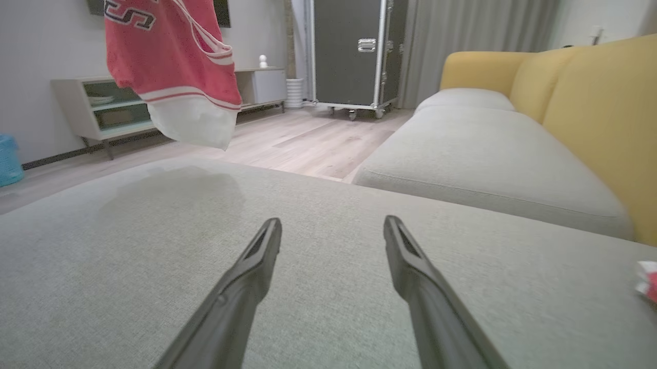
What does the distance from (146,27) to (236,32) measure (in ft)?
9.146

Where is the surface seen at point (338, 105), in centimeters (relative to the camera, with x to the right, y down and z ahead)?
(10.0, -102.8, 262.1)

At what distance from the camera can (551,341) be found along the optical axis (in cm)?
17.5

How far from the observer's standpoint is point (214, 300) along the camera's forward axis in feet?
0.219

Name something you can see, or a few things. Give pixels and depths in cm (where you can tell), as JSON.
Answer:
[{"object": "garment", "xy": [170, 57], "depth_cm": 34.4}, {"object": "low sideboard", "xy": [102, 107], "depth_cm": 154.2}, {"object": "black wheeled case", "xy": [354, 52], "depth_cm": 231.8}, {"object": "blue basket", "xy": [9, 158]}]

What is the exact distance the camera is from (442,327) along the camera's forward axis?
62 mm

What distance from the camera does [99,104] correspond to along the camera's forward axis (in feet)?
5.218

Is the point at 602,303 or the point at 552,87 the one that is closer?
the point at 602,303

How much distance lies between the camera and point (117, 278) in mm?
236

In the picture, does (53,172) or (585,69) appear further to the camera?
(53,172)

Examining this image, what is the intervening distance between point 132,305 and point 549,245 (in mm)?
427

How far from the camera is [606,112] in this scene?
650 mm

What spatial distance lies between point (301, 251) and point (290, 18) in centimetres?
350.9

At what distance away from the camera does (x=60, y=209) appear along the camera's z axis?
355mm

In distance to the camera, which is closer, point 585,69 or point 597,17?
point 585,69

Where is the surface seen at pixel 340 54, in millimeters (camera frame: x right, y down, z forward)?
(111, -1429, 2387)

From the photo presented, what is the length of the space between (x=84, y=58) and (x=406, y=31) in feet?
10.022

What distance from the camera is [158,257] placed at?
259 millimetres
